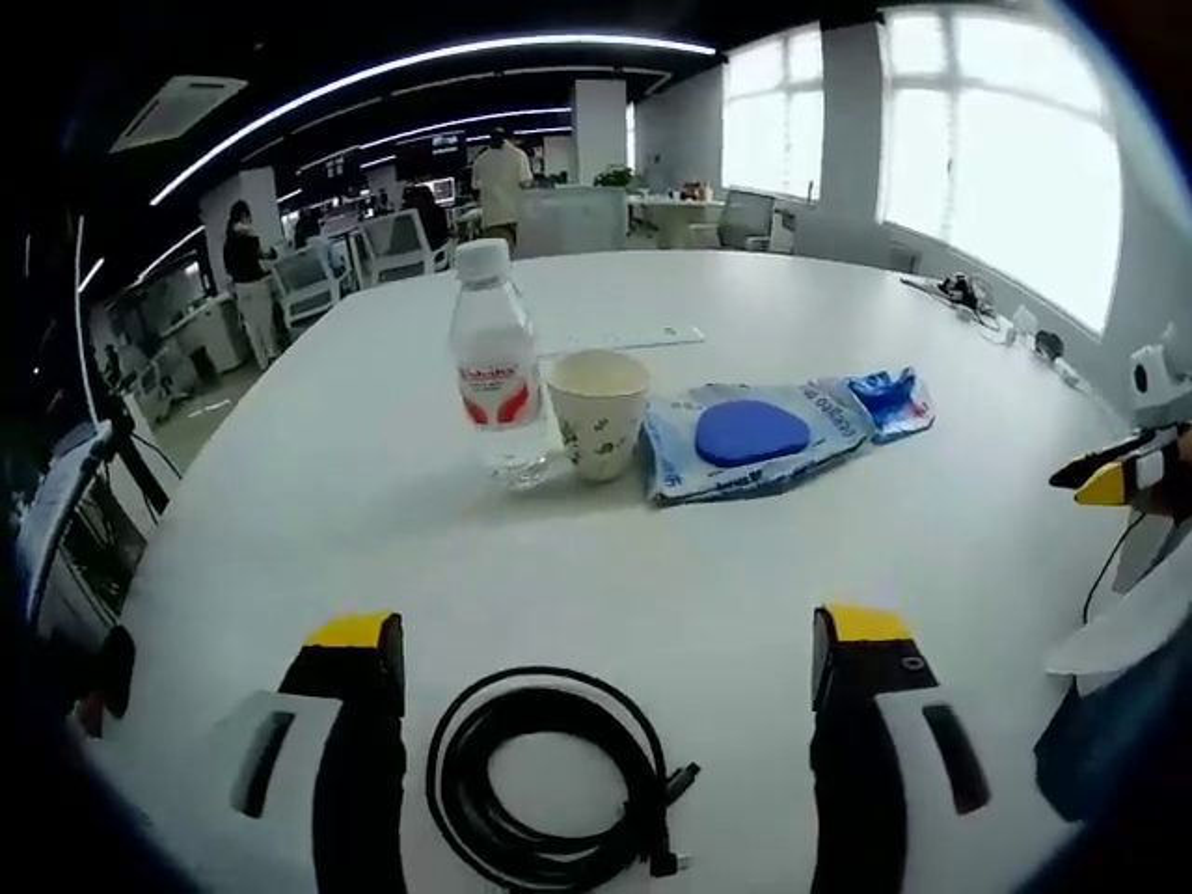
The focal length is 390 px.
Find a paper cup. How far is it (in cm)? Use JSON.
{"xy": [596, 412], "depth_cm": 24.9}
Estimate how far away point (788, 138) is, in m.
2.486
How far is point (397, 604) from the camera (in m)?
0.209
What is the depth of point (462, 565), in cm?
23.6
